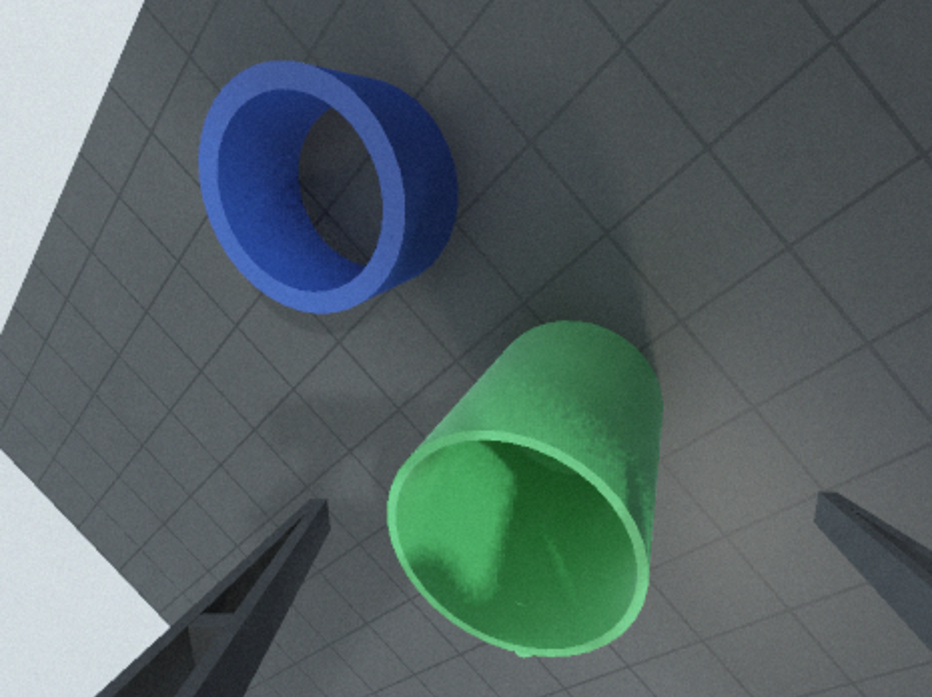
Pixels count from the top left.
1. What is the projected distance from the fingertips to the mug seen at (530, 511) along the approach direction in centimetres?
12.3 centimeters
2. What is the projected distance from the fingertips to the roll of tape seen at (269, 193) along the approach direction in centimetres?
16.7 centimeters
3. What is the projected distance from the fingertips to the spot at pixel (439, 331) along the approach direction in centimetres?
17.1 centimeters
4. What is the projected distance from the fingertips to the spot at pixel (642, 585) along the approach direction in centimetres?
4.5 centimeters
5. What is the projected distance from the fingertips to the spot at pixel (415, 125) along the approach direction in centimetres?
14.0 centimeters
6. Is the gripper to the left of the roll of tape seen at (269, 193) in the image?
nope
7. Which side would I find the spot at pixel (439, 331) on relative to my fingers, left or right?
left
